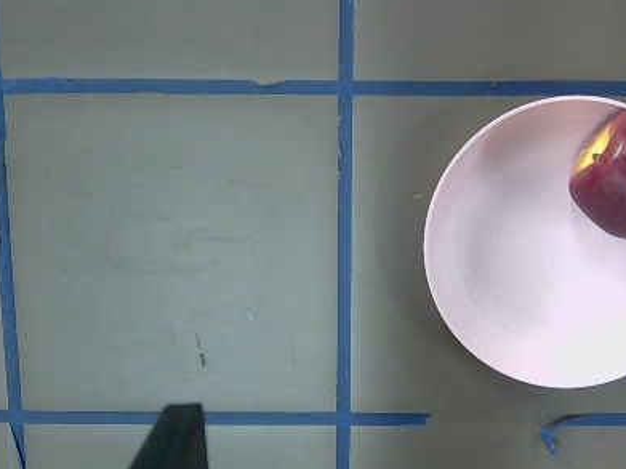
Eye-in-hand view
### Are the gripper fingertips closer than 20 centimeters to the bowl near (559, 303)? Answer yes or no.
No

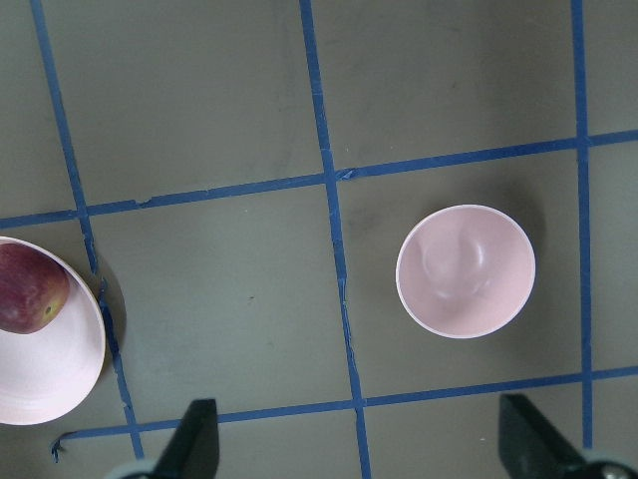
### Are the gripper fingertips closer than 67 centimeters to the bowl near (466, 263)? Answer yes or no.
Yes

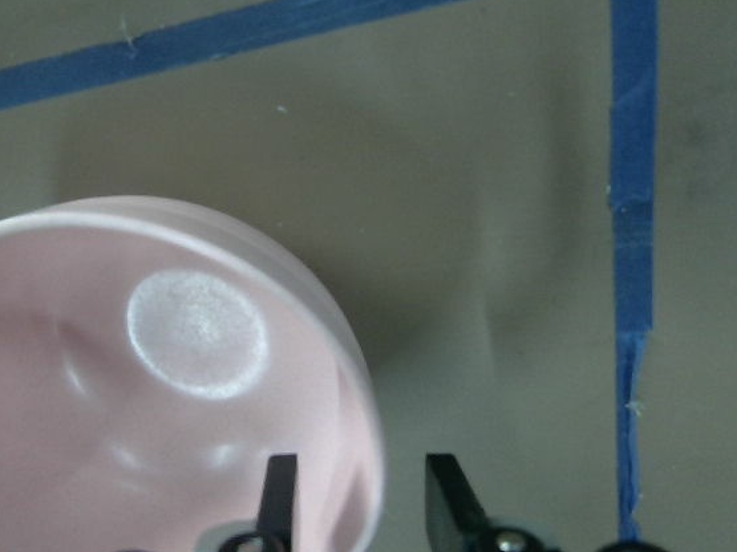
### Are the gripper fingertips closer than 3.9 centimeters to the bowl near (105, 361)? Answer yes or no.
No

